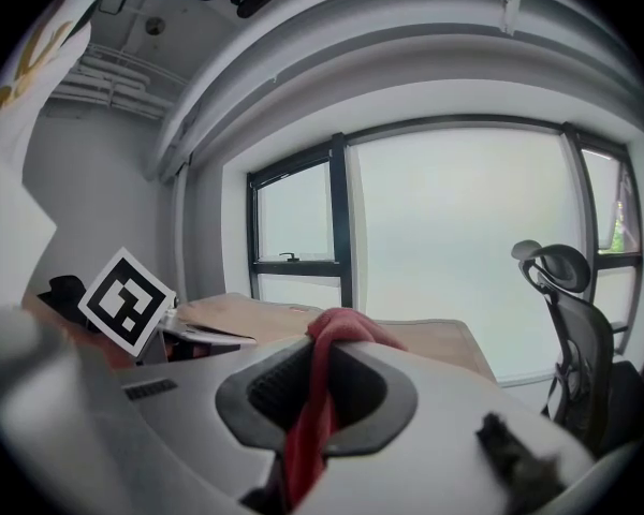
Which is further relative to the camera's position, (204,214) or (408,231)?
(204,214)

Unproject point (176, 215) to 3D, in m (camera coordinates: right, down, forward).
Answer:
(-1.513, -0.439, 1.318)

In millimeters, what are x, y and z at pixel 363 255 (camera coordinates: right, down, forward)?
(264, -10, 1018)

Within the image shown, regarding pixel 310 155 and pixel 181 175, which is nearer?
pixel 310 155

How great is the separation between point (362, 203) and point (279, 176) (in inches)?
29.27

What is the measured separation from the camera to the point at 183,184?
1349 mm

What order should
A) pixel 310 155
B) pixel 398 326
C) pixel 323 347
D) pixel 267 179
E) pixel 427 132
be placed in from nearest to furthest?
pixel 323 347, pixel 398 326, pixel 427 132, pixel 310 155, pixel 267 179

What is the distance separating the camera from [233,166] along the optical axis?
4.060 feet

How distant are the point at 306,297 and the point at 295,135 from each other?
3.900 feet

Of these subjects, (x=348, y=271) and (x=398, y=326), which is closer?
(x=398, y=326)

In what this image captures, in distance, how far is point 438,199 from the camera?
30.62 inches

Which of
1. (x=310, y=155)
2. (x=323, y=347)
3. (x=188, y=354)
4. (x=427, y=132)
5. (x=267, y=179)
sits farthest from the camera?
(x=267, y=179)

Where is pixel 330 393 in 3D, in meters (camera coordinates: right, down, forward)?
(0.005, 0.088, 0.087)

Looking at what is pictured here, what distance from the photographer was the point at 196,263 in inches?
60.56

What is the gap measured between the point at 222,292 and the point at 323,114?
59.21 inches

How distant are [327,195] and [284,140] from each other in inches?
19.86

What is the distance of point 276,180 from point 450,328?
1491 millimetres

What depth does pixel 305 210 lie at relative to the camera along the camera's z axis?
3.998ft

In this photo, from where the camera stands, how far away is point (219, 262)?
1.246 m

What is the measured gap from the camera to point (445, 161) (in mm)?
725

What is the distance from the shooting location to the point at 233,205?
129.2 centimetres

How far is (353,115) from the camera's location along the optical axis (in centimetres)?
75.3

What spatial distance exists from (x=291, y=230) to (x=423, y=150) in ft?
3.581
